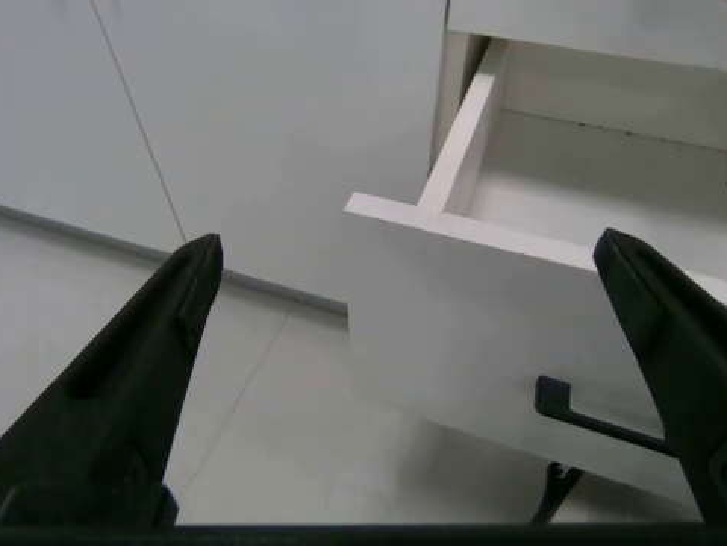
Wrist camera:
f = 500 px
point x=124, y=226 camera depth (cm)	81.3
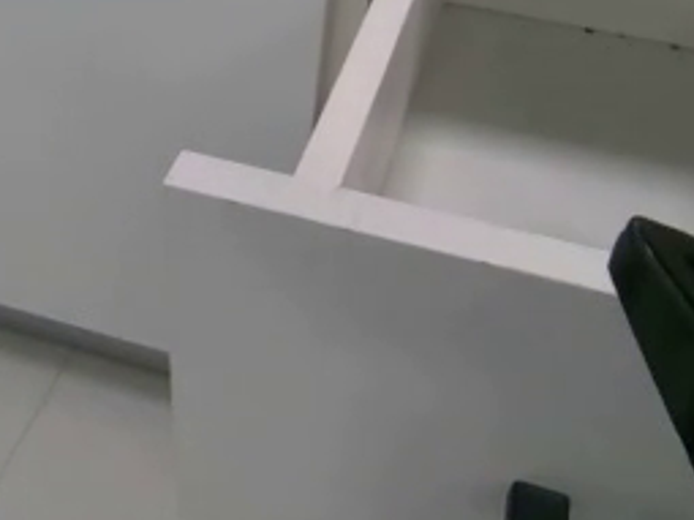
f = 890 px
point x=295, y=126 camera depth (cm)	56.0
